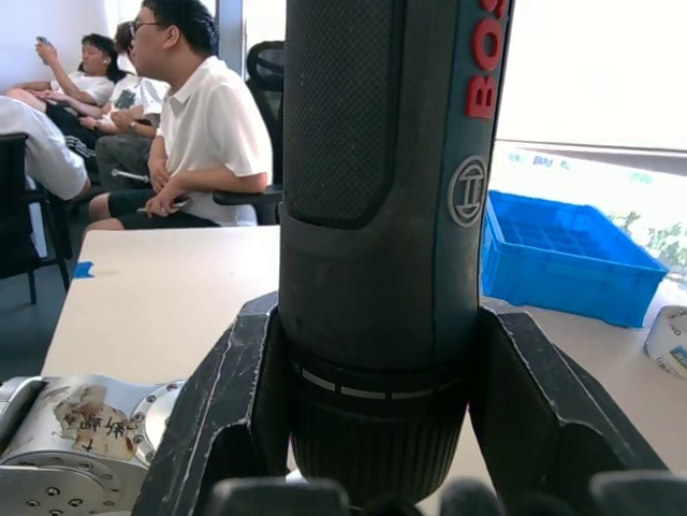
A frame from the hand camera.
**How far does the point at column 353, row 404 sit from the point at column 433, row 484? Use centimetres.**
2.8 centimetres

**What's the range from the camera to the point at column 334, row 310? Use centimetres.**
6.9 centimetres

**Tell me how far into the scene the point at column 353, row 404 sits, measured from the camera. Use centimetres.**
7.3 centimetres

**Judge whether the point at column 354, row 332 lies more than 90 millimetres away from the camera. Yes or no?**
no

